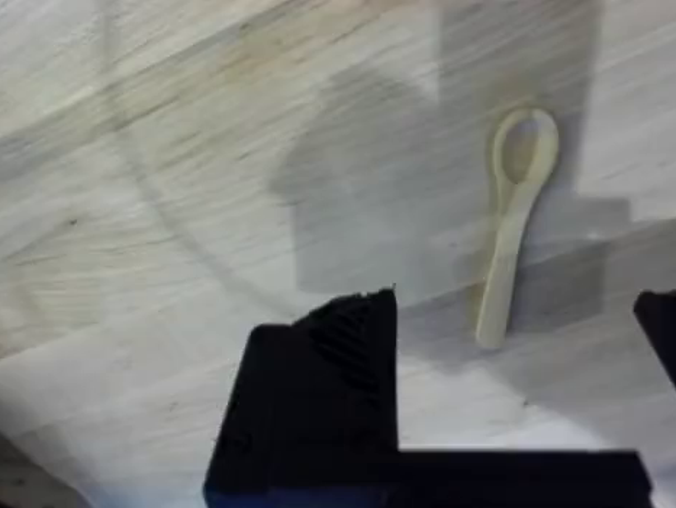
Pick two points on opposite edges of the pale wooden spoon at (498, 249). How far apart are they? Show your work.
Physical span ≈ 10.8 cm
Edges: (477, 338), (534, 107)
Span in the image = √((534 − 477)² + (338 − 107)²) = 238 px
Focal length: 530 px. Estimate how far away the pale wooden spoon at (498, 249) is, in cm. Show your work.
Depth = focal length × physical span ÷ span in the image = 530 × 10.8 ÷ 238 = 24.1 cm
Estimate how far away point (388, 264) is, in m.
0.241
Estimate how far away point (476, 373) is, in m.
0.265
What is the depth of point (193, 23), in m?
0.200
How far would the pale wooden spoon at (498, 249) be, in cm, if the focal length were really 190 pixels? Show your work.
Depth = focal length × physical span ÷ span in the image = 190 × 10.8 ÷ 238 = 8.6 cm
